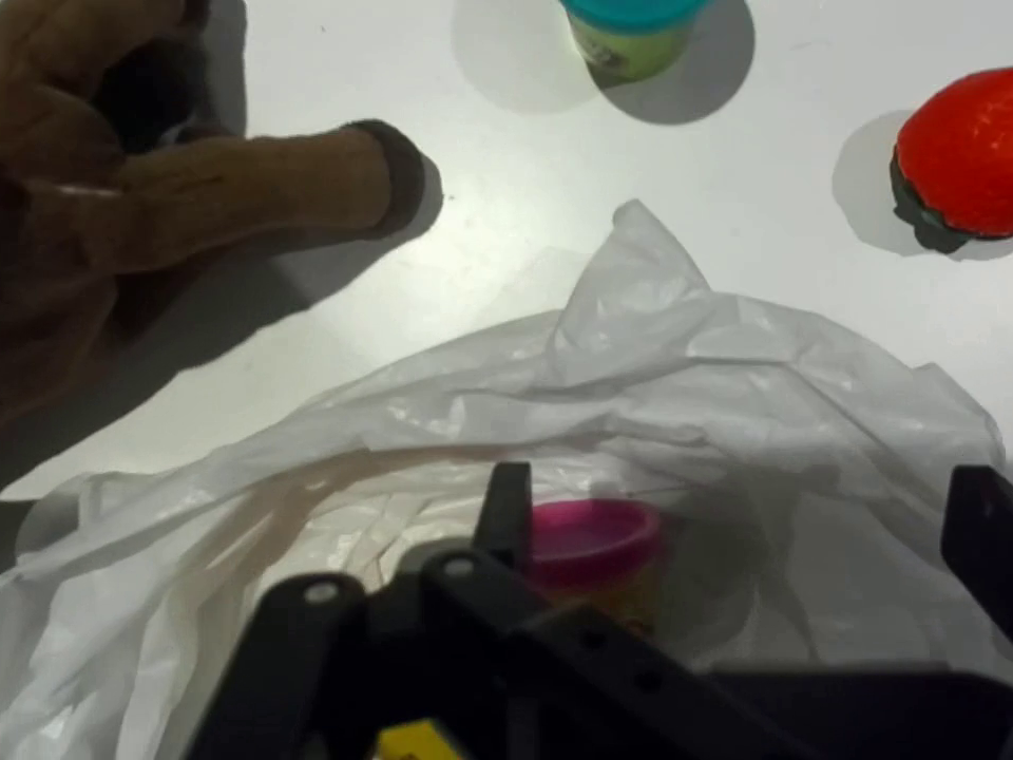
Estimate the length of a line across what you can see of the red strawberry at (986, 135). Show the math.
Real size ≈ 4.5 cm
Edge pixels: (972, 73), (1011, 237)
Size in pixels = √((1011 − 972)² + (237 − 73)²) = 169 px
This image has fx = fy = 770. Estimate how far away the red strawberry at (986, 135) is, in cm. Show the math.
Depth = focal length × real size / size in pixels = 770 × 4.5 / 169 = 20.5 cm
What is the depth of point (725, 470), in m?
0.223
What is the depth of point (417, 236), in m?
0.244
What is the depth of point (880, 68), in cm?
23.8
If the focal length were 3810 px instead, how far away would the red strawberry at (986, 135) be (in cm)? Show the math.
Depth = focal length × real size / size in pixels = 3810 × 4.5 / 169 = 101.4 cm
